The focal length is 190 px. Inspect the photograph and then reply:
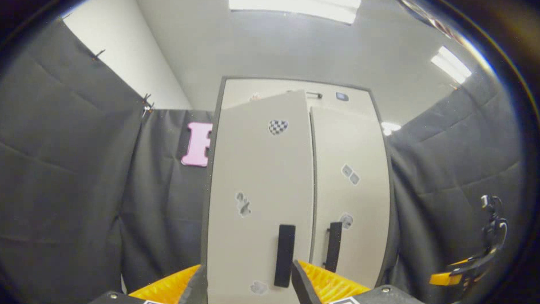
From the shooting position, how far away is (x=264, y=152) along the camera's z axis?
1.518 feet

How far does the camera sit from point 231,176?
0.465 m

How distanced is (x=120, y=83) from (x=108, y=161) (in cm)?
60.7

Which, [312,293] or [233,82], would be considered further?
[233,82]

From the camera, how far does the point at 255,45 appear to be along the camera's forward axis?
6.004ft

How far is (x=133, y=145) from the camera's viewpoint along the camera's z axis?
928 millimetres

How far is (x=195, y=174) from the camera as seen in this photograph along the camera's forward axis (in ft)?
3.260

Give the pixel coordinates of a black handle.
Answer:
(284,255)

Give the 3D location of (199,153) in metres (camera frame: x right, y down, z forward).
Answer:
(-0.429, 0.006, 1.066)

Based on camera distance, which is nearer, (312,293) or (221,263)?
(312,293)

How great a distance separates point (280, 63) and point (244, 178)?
84.59 inches

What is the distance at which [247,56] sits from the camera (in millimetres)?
1989

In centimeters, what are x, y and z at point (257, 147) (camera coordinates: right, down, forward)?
(-3.2, -1.4, 47.4)

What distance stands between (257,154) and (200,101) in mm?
2724

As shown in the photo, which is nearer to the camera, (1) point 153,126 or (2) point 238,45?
(1) point 153,126

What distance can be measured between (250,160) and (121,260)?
37.62 inches

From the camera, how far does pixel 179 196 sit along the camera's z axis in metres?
0.895

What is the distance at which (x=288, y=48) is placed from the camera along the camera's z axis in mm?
1873
